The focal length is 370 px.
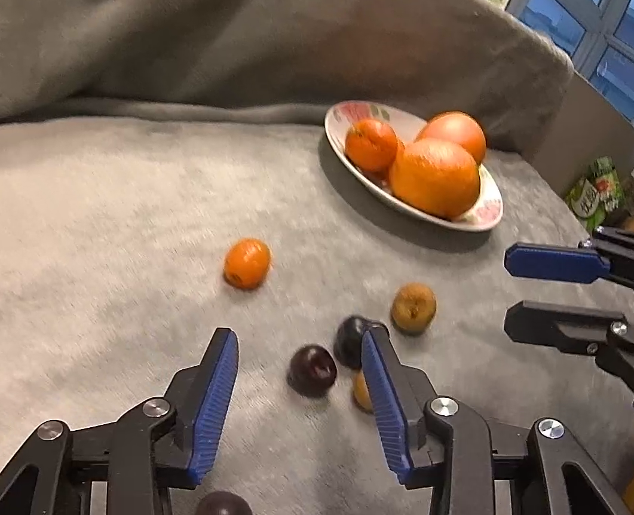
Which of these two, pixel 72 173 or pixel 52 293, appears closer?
pixel 52 293

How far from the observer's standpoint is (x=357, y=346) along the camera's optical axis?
0.584 ft

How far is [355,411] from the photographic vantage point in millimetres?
166

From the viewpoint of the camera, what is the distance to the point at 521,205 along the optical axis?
39.2 centimetres

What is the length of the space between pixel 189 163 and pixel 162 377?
0.160 metres

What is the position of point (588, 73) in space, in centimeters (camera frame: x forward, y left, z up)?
(142.1, -152.3, 98.5)

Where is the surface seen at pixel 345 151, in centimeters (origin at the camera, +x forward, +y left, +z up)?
(27.6, -2.2, 8.2)

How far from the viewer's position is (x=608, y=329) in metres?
0.110

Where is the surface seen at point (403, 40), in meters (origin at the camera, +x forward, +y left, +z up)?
(0.308, -0.087, 0.212)

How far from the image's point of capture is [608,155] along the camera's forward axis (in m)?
0.657

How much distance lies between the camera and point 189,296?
180 mm

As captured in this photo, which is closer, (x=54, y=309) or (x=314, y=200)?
(x=54, y=309)

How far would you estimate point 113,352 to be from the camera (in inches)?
5.70

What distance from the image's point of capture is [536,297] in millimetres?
277

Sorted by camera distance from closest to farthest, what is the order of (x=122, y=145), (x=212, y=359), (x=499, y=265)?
(x=212, y=359)
(x=122, y=145)
(x=499, y=265)

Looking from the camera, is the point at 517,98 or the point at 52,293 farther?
the point at 517,98

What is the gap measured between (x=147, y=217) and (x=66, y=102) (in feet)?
0.486

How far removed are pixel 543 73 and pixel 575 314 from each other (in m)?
0.460

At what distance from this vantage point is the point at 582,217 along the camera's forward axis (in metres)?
0.711

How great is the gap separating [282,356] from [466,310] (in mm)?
136

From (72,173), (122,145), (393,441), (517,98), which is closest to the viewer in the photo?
(393,441)

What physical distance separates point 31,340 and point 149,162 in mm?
150

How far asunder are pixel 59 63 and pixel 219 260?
198 millimetres
